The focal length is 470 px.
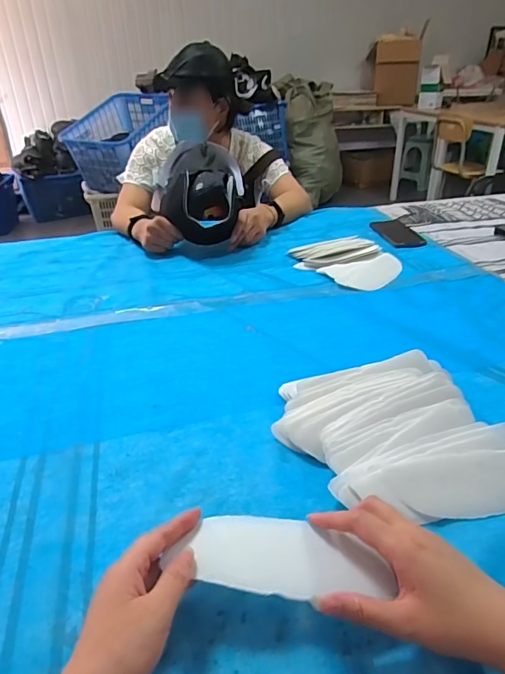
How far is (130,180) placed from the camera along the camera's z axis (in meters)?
1.25

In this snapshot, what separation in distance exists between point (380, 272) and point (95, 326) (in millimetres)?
521

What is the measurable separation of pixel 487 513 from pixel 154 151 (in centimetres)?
117.2

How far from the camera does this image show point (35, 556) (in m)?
0.40

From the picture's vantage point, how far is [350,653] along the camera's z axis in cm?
33.4

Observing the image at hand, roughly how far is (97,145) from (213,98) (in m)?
1.67

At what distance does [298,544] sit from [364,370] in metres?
0.26

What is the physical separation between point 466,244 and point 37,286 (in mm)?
880

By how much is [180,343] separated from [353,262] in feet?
1.31

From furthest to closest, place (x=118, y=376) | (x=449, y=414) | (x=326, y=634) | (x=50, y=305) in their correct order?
(x=50, y=305) → (x=118, y=376) → (x=449, y=414) → (x=326, y=634)

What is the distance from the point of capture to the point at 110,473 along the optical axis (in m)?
0.48

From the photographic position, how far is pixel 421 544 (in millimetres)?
326

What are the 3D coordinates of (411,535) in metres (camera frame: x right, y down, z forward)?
(0.112, 0.140, 0.330)

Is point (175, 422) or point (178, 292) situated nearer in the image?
point (175, 422)

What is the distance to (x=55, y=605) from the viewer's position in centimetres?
36.7

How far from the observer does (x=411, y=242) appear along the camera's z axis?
1.00m

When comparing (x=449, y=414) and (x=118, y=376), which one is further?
(x=118, y=376)

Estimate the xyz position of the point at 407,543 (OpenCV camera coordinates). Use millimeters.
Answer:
(108, 143, 324)

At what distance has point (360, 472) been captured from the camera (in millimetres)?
444

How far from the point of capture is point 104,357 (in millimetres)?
665

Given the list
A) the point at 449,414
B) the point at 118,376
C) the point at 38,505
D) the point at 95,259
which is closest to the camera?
the point at 38,505

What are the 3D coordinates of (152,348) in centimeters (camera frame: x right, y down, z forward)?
(-14.6, 1.6, 68.3)

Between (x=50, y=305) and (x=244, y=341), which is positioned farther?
(x=50, y=305)
